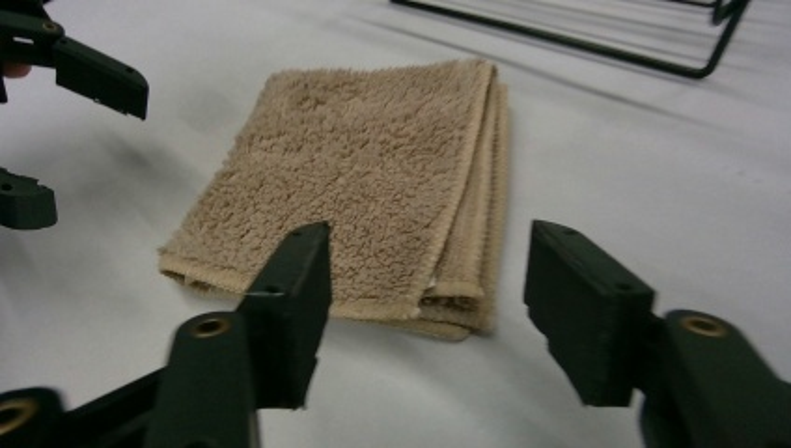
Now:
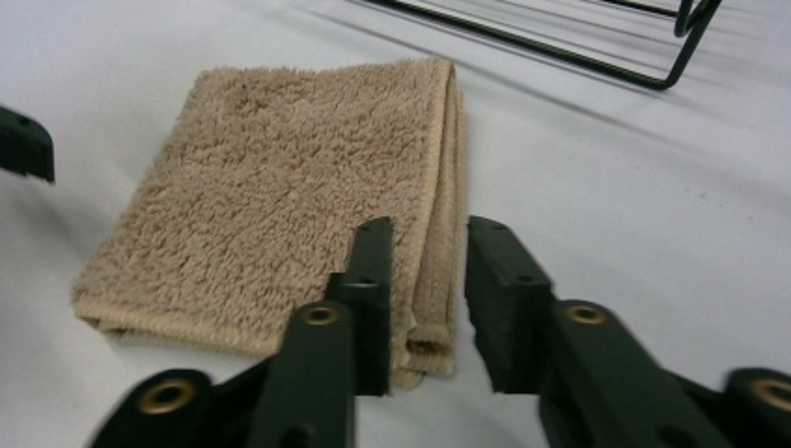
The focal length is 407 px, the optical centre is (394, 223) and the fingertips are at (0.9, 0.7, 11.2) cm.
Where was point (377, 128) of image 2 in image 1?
[420, 127]
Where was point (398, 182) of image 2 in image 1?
[434, 174]
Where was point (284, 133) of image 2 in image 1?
[338, 127]
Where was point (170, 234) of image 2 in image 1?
[237, 210]
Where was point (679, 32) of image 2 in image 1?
[715, 23]
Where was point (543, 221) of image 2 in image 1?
[585, 198]
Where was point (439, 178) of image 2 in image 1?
[472, 170]
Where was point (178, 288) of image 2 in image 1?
[235, 252]
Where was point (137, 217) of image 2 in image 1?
[210, 195]
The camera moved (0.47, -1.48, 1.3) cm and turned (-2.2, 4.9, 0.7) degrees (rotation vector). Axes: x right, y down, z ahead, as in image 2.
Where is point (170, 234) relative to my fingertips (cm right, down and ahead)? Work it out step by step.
Same point in image 1: (237, 210)
Lens distortion: small
Without the rotation = (237, 210) rotated by (2.2, -4.9, -0.7) degrees = (195, 196)
Parallax in y = 196 - 234 = -38 px
Pixels from centre = 196 - 223 = -27 px
Depth = (focal length * move down - pixels from centre * move ahead) / parallax = (407 * (-1.48) - (-27) * 1.3) / (-38) = (-602.36 - (-35.1)) / (-38) = -567.26 / (-38) = 14.9 cm
Right of the camera = (x - centre x) * depth / focal length = (170 - 394) * 14.9 / 407 = -8.2 cm
Down from the camera = (y - centre y) * depth / focal length = (234 - 223) * 14.9 / 407 = 0.4 cm
From the fingertips = (right, down, depth) - fingertips = (-8.2, 0.4, 14.9) - (0.9, 0.7, 11.2) = (-9.1, -0.3, 3.7) cm
If I closed now, would that point be between the fingertips? no
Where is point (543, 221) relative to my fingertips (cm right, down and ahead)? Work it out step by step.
Same point in image 1: (585, 198)
Lens distortion: small
Without the rotation = (585, 198) rotated by (2.2, -4.9, -0.7) degrees = (544, 181)
Parallax in y = 181 - 221 = -40 px
Pixels from centre = 181 - 223 = -42 px
Depth = (focal length * move down - pixels from centre * move ahead) / parallax = (407 * (-1.48) - (-42) * 1.3) / (-40) = (-602.36 - (-54.6)) / (-40) = -547.76 / (-40) = 13.7 cm
Right of the camera = (x - centre x) * depth / focal length = (543 - 394) * 13.7 / 407 = 5.0 cm
Down from the camera = (y - centre y) * depth / focal length = (221 - 223) * 13.7 / 407 = -0.1 cm
From the fingertips = (right, down, depth) - fingertips = (5.0, -0.1, 13.7) - (0.9, 0.7, 11.2) = (4.1, -0.8, 2.5) cm
If I closed now, would that point be between the fingertips? no
